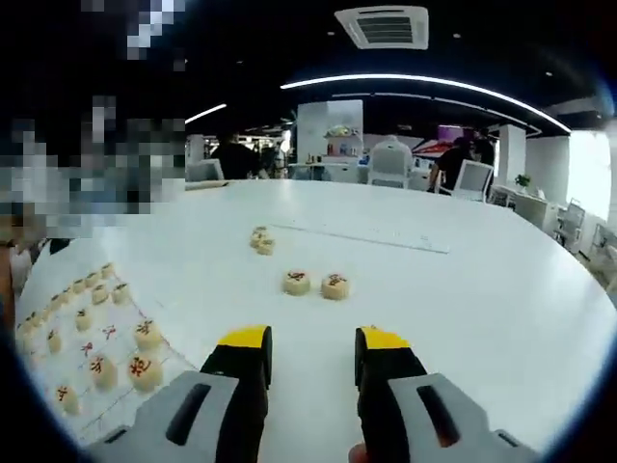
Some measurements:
Query: So which is further, the surface at x=346, y=75 or the table located at x=463, y=289?
Result: the surface at x=346, y=75
Query: Along the viewing direction, how far away is the surface at x=469, y=193? Answer in centimetres.
Result: 156.4 cm
Query: How far does the surface at x=281, y=157 lie from the point of view of this shot? Answer in centimetres.
Result: 491.9 cm
Query: Relative to the surface at x=467, y=268, how far back does the surface at x=305, y=138 sit? Answer in centimetres.
Result: 450.4 cm
Query: Find the distance between the surface at x=345, y=297 and the camera. Answer in centimetres.
Result: 17.9 cm
Query: please estimate depth for the surface at x=386, y=224
Answer in centimetres.
Result: 36.3 cm
